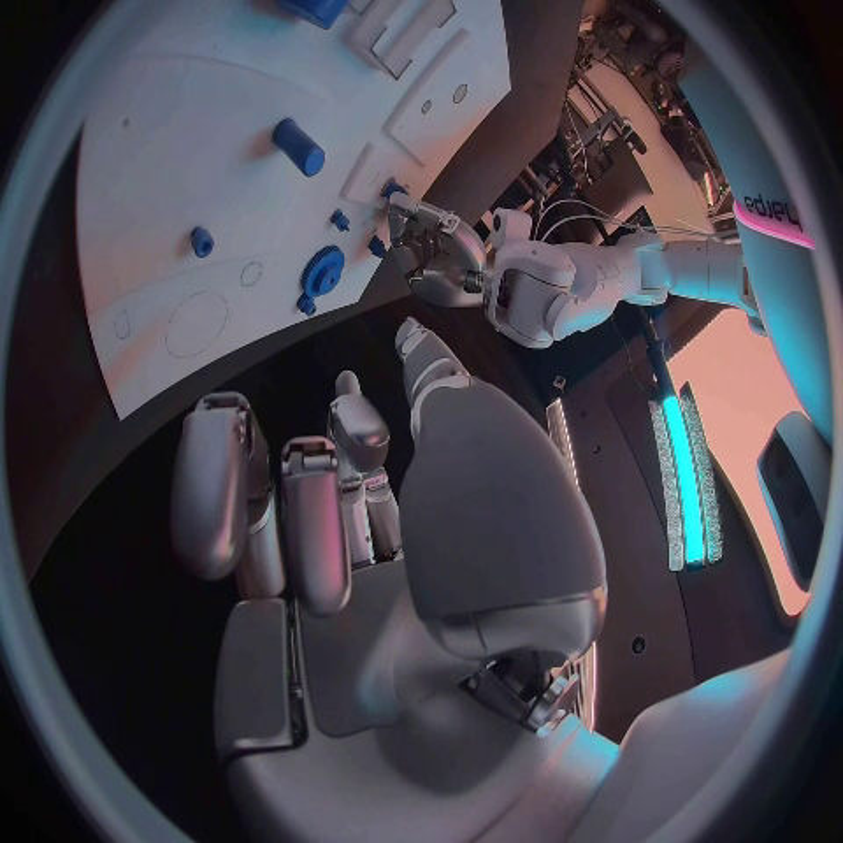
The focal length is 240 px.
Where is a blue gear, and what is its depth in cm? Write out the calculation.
Position in the image: (324, 271)
Opposite edges: (297, 302), (341, 252)
Size in the image = sqrt((341 - 297)**2 + (302 - 252)**2) = 67 px
Real size ~ 7.5 cm
Depth = focal length * real size / size in the image = 240 * 7.5 / 67 = 26.9 cm
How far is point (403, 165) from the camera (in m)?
0.210
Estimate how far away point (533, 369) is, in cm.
252.3
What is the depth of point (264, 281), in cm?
19.5
